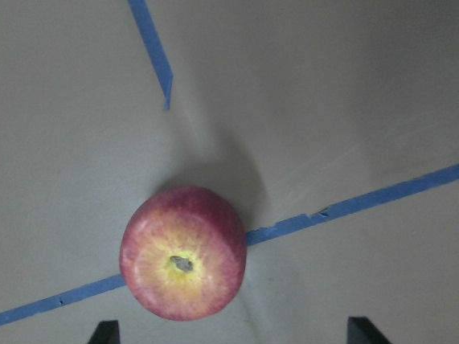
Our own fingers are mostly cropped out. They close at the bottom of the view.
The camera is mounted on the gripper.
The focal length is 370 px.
does the gripper's pointing line pass within 2 centimetres of the apple at (182, 251)
Reply YES or NO. Answer: NO
